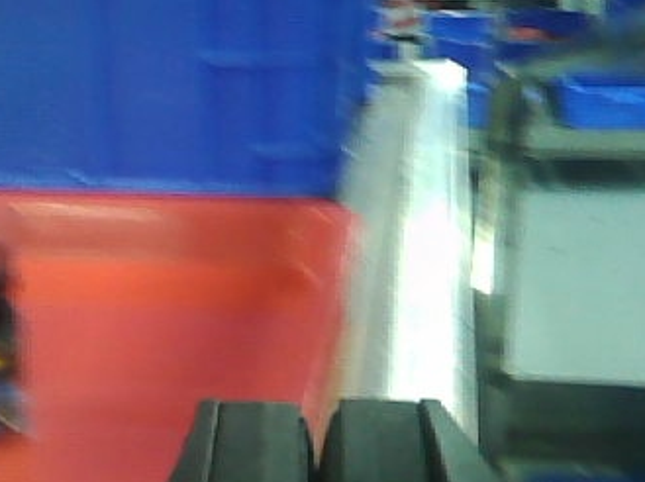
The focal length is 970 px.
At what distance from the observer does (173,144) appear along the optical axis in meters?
0.57

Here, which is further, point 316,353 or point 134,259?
point 134,259

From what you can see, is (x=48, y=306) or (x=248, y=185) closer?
(x=48, y=306)

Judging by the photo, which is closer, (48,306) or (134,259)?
(48,306)

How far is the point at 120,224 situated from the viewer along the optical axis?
478 mm

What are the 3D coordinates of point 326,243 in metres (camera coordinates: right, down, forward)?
(0.002, 0.002, 0.463)

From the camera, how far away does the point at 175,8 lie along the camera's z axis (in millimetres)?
539

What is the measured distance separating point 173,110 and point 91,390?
241 millimetres

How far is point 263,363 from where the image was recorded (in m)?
0.38

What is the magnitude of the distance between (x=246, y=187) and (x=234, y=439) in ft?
1.55

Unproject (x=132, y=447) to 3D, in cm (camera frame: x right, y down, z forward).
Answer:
(-6.3, 6.8, 32.2)

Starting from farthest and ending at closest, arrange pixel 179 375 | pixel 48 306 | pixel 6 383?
pixel 48 306
pixel 179 375
pixel 6 383

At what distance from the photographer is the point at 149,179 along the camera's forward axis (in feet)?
1.90

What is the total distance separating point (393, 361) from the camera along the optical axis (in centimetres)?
36.2

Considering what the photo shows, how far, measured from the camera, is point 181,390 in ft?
1.17

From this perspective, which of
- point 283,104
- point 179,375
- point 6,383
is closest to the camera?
point 6,383

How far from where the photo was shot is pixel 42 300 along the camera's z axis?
0.43 m

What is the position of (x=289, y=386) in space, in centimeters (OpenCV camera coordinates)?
(-1.2, 5.4, 36.0)

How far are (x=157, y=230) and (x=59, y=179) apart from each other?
13.7cm

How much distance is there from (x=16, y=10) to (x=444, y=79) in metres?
0.39

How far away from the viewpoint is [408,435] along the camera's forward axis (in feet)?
0.34

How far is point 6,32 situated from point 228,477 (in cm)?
51.7

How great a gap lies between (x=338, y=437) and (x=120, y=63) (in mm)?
486
